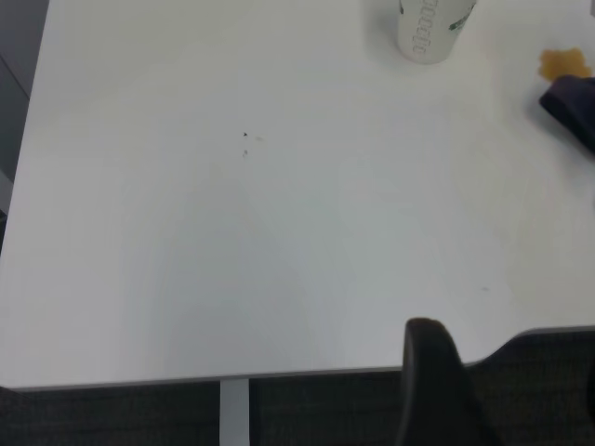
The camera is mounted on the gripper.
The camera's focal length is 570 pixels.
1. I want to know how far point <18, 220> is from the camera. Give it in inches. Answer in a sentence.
The distance between the camera and point <18, 220> comes out to 20.6 inches.
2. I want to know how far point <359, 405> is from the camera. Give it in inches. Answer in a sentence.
The distance between the camera and point <359, 405> comes out to 49.0 inches.
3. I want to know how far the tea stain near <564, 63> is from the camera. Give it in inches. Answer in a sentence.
The distance between the camera and the tea stain near <564, 63> comes out to 23.4 inches.
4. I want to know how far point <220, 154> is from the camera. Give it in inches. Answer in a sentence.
The distance between the camera and point <220, 154> comes out to 21.7 inches.
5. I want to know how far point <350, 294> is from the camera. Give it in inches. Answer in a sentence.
The distance between the camera and point <350, 294> comes out to 19.2 inches.
